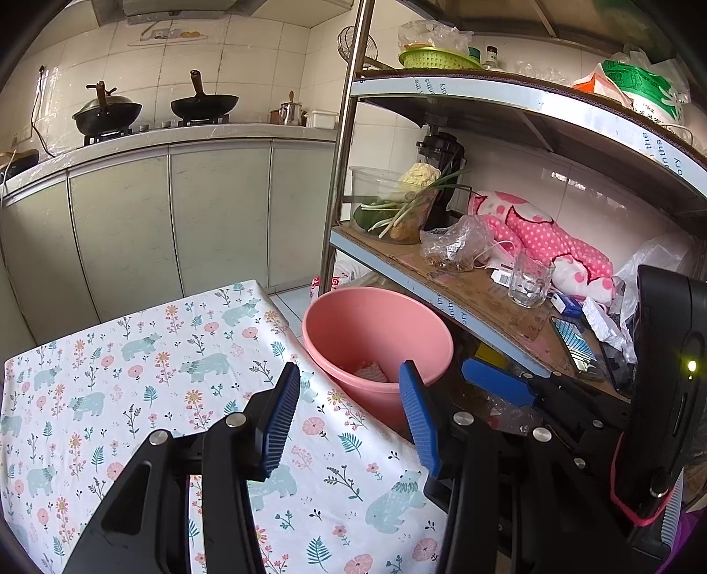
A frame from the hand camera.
Question: Quick one: pixel (340, 500) nearer the lens than pixel (369, 468)? Yes or no?
Answer: yes

Question: Say the depth of the floral bear-print cloth @ (132, 353). Answer in a sentence.
Answer: It's roughly 10.7 inches from the lens.

Question: What distance separates the pink bucket @ (376, 322) from pixel (514, 391)? Tell me briefly.
Answer: Just about 14.2 inches.

